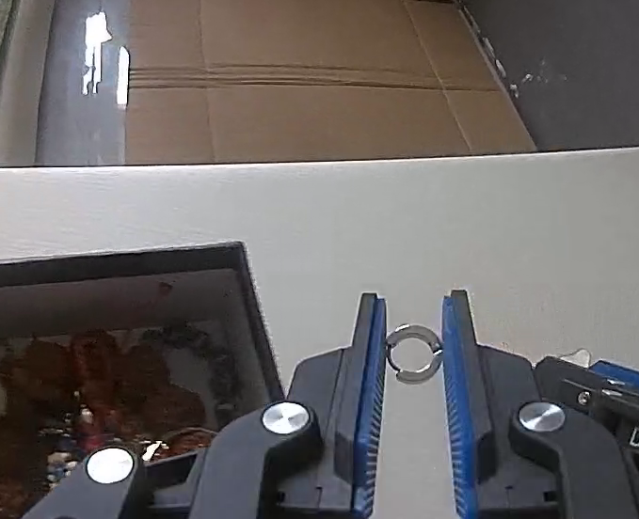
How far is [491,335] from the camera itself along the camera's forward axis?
0.250 metres

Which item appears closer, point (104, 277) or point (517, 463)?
point (517, 463)

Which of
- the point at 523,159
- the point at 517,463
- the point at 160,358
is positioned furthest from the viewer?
the point at 523,159

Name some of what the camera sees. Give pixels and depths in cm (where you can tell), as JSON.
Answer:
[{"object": "small silver ring", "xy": [412, 350]}, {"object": "white table", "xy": [556, 230], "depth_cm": 28.8}, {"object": "black box", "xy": [90, 268], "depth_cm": 16.7}]

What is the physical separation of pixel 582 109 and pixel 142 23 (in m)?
0.761

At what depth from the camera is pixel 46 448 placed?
160 mm

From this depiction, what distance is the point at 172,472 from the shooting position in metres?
0.073

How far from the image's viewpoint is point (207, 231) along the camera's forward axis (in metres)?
0.243

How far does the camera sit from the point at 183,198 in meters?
0.247

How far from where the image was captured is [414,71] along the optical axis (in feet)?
3.274

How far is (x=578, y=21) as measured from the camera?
81.9 centimetres

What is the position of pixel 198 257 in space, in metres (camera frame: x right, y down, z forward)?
(-0.037, 0.000, 0.174)

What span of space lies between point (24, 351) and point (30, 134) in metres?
0.510

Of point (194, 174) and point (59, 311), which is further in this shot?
point (194, 174)

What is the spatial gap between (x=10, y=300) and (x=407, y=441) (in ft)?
0.495

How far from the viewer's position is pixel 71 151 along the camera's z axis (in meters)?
0.756

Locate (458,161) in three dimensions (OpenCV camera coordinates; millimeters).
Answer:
(73, -51, 296)

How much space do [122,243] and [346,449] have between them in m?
0.180
